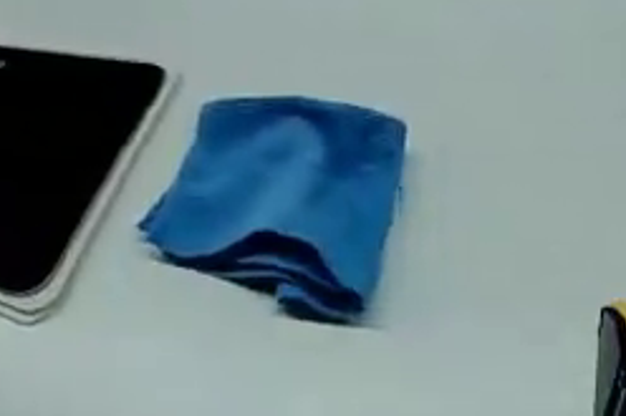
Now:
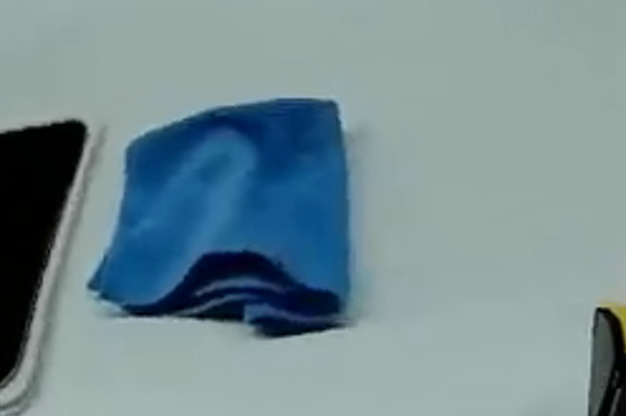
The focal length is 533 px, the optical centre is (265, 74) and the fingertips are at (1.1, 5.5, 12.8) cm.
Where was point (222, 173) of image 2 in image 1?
[289, 159]
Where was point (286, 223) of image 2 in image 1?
[336, 222]
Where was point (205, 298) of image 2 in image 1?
[245, 267]
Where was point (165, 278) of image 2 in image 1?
[213, 239]
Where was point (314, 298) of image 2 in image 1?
[343, 295]
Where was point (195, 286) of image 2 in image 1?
[239, 254]
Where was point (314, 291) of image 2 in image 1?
[344, 288]
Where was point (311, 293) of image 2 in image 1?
[341, 290]
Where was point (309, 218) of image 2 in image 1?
[356, 222]
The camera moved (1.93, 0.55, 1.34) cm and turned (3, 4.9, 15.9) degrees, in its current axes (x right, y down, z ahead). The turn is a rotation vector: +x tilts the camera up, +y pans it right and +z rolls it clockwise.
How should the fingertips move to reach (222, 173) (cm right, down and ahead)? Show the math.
Match in image 1: (289, 159)
Lens distortion: small
Corrected for the turn = (289, 159) rotated by (-3, -4.9, -15.9) degrees = (270, 184)
Shift in x = 270 - 222 = 48 px
Pixels from centre = 270 - 265 = 5 px
Depth = (focal length * move right - pixels from centre * move ahead) / shift = (533 * 1.93 - 5 * 1.34) / 48 = (1028.69 - 6.7) / 48 = 1021.99 / 48 = 21.3 cm
Right of the camera = (x - centre x) * depth / focal length = (222 - 265) * 21.3 / 533 = -1.7 cm
Down from the camera = (y - centre y) * depth / focal length = (173 - 74) * 21.3 / 533 = 4.0 cm
Offset = (right, down, depth) - fingertips = (-1.7, 4.0, 21.3) - (1.1, 5.5, 12.8) = (-2.8, -1.5, 8.5) cm
If I closed now, would that point be between the fingertips? no
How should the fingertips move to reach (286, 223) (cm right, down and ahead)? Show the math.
Match in image 1: (336, 222)
Lens distortion: too large to triangulate
Depth by eye ~ 18.0 cm
Right of the camera ~ 0.7 cm
Down from the camera ~ 5.2 cm
Offset = (right, down, depth) - fingertips = (0.7, 5.2, 18.0) - (1.1, 5.5, 12.8) = (-0.4, -0.3, 5.2) cm
If I closed now, would that point be between the fingertips? no
